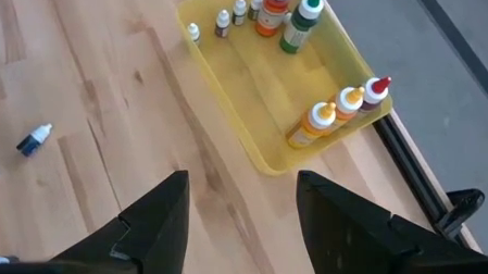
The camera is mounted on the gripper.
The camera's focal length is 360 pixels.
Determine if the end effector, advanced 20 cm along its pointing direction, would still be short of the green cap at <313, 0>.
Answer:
yes
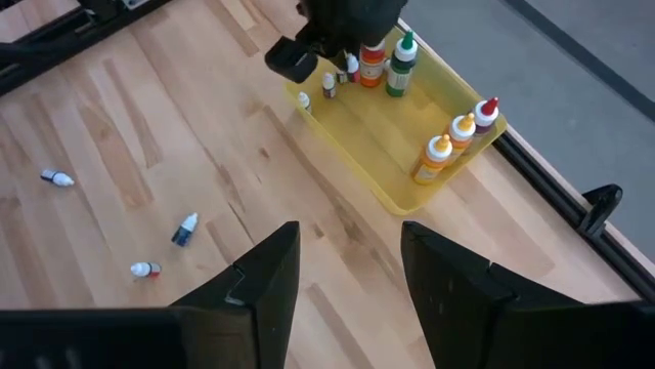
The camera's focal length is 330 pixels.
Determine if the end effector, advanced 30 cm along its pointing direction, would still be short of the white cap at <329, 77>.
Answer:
yes
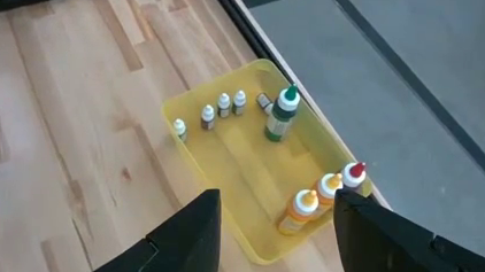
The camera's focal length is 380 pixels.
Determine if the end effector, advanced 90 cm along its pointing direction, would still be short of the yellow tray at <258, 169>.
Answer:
no
